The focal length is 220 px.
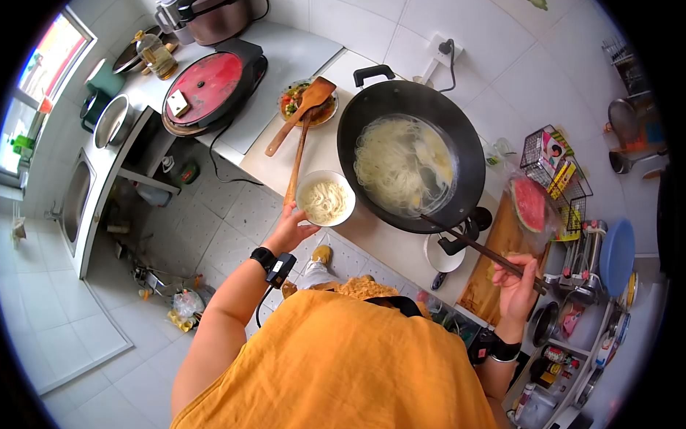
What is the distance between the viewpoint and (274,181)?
0.61 m

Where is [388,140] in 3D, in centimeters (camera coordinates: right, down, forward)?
(11.3, -18.3, 52.8)

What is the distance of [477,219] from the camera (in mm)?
613

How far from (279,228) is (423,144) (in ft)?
1.34

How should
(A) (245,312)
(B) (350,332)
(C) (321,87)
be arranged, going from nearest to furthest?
1. (B) (350,332)
2. (A) (245,312)
3. (C) (321,87)

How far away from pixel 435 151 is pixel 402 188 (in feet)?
0.47

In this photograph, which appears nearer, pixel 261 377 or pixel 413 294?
pixel 261 377

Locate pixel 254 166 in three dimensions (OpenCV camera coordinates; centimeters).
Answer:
(-25.5, -14.0, 60.2)

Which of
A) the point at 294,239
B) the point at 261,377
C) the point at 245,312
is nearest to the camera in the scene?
the point at 261,377

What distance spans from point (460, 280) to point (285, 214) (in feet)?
1.79

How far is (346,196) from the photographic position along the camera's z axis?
574 mm

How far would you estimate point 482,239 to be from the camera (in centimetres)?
63.1

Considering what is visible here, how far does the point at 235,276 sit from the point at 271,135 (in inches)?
16.41

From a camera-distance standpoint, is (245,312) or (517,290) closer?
(517,290)

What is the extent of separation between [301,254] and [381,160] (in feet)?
2.93

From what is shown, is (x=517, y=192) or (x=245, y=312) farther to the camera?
(x=517, y=192)

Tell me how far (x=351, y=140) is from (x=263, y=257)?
12.64 inches

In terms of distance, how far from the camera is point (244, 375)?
0.507 ft

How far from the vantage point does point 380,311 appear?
27.2 centimetres

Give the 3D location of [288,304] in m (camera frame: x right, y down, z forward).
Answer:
(-0.073, 0.121, 0.279)

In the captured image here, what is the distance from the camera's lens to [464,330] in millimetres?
1155

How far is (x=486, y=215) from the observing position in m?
0.59

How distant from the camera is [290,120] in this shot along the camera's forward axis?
55.8 cm
